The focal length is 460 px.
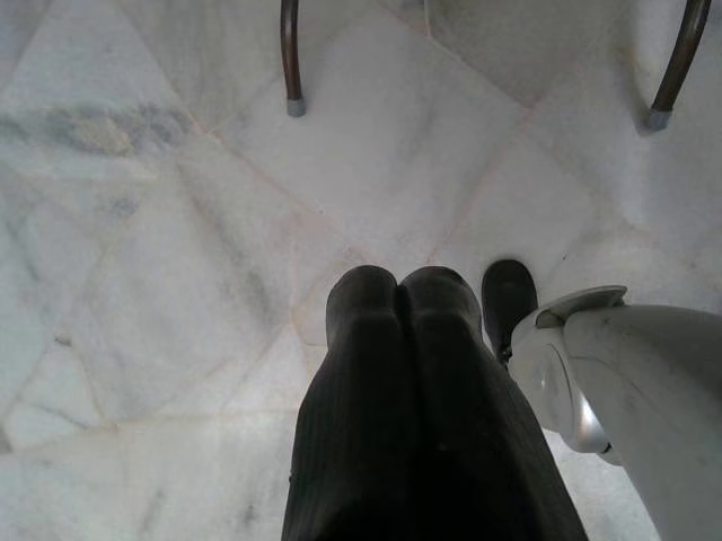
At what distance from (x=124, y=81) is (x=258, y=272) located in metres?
0.350

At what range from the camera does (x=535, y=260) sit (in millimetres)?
595

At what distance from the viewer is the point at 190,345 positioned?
2.277 ft

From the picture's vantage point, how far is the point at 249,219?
2.171 feet

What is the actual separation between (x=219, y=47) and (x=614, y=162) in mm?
551

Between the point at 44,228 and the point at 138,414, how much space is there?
33.0 centimetres

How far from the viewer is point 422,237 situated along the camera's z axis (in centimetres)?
61.8

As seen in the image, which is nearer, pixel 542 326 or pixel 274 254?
pixel 542 326

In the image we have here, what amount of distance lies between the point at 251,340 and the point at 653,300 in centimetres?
53.7

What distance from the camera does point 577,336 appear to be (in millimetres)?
245

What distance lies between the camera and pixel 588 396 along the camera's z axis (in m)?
0.231

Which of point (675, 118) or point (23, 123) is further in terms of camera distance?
point (23, 123)

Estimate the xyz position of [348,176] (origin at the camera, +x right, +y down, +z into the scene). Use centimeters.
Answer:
(-2.3, -12.6, 63.0)

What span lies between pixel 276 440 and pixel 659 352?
0.589 m

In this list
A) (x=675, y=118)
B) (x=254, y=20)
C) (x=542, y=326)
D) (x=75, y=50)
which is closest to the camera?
(x=542, y=326)

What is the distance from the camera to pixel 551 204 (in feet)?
1.928

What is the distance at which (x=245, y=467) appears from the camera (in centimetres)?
68.7

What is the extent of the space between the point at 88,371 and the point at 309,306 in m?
0.385

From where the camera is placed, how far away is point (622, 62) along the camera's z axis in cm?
56.4

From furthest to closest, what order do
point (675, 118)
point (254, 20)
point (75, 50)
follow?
point (75, 50) → point (254, 20) → point (675, 118)

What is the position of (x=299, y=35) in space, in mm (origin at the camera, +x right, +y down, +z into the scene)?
(-89, -319, 630)

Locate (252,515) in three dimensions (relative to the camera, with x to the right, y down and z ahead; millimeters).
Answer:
(-168, 367, 689)
